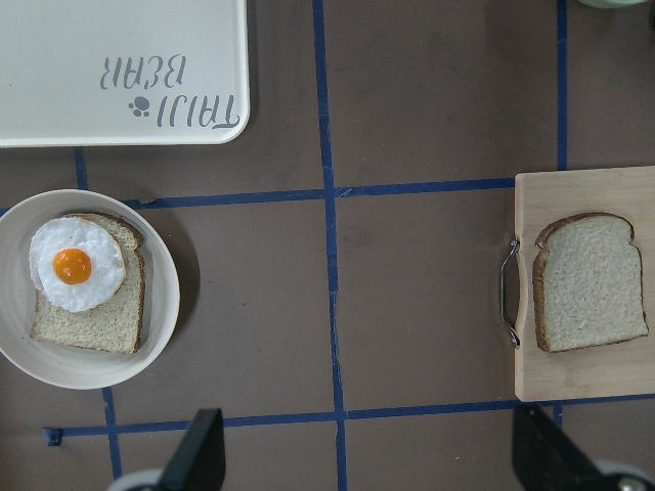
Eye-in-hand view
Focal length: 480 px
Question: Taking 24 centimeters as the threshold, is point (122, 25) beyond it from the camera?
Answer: Yes.

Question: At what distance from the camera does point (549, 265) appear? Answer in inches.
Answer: 18.4 inches.

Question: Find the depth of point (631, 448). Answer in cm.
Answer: 52.3 centimeters.

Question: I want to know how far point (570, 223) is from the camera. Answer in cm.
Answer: 46.4 centimeters.

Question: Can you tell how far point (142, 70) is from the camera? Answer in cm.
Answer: 45.9 centimeters.

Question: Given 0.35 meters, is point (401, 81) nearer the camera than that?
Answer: No.

